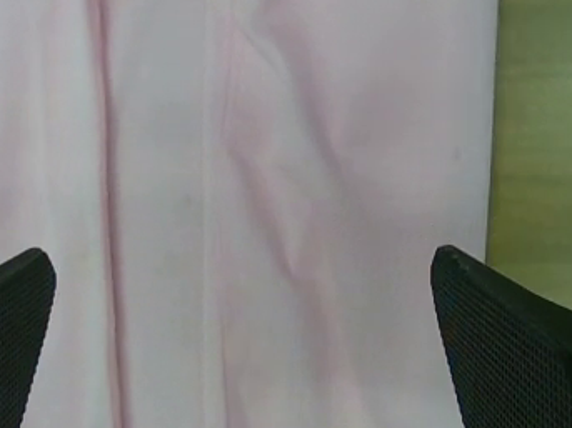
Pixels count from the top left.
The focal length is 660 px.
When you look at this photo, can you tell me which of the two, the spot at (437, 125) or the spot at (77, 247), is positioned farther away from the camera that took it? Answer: My answer is the spot at (77, 247).
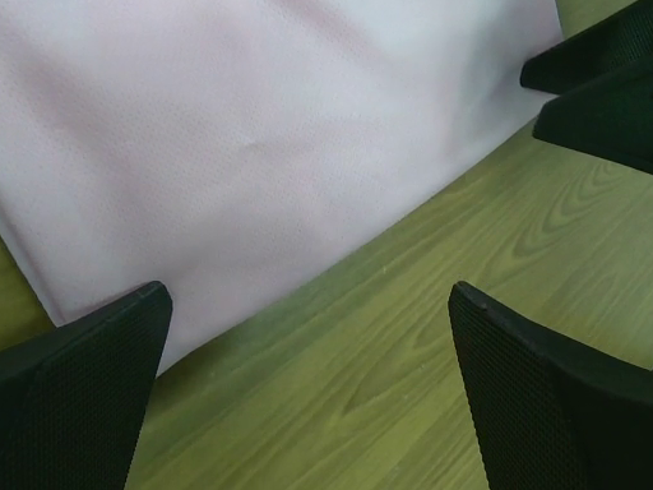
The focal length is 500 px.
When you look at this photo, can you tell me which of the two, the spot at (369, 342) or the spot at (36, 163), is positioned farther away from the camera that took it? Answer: My answer is the spot at (369, 342).
